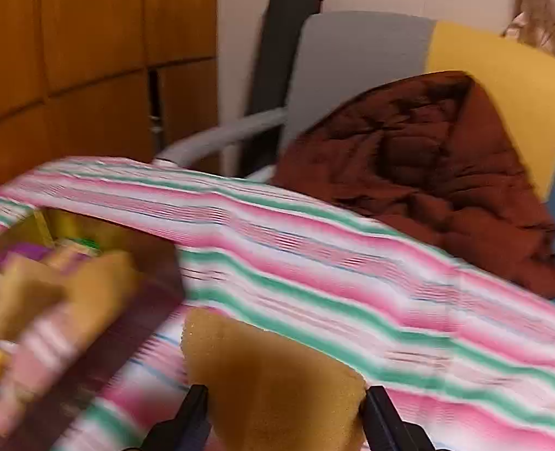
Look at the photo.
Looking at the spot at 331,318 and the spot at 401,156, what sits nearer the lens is the spot at 331,318.
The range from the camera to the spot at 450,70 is 701 mm.
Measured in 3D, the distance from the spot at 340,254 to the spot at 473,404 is 196 mm.
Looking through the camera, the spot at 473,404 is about 188 mm away.
